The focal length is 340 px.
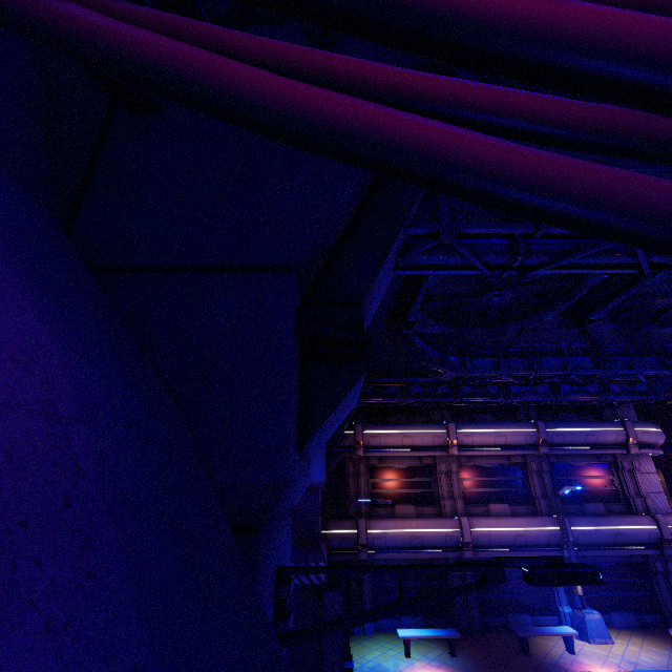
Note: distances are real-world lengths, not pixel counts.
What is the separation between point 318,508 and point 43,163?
14.4 metres

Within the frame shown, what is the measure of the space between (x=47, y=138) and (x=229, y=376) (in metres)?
2.73

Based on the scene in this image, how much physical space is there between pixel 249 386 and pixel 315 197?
2.02 meters

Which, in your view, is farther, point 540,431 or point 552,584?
point 540,431

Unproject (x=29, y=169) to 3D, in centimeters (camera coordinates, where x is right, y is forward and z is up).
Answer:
(-205, 225, 111)

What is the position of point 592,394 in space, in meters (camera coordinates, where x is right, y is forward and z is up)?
(12.95, 16.95, -2.94)

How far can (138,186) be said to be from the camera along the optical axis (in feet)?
11.3

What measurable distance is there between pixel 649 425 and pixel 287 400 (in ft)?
80.8

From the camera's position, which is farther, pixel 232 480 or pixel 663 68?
pixel 232 480

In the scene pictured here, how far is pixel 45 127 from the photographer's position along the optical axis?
277 centimetres

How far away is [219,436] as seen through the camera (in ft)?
8.16

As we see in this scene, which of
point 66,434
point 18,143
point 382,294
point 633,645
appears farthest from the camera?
point 633,645

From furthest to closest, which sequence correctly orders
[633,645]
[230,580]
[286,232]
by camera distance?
[633,645] → [286,232] → [230,580]

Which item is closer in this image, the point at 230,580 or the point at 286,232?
the point at 230,580

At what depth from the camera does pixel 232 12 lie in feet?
15.0

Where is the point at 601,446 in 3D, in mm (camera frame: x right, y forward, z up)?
(14573, 18469, -6089)

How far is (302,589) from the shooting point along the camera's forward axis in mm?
12555

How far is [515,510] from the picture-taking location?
58.2 ft

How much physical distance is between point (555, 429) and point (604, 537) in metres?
5.18

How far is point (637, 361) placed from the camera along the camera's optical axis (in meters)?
12.7

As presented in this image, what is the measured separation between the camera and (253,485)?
240 centimetres

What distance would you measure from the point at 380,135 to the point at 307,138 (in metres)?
0.15

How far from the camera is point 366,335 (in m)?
3.43
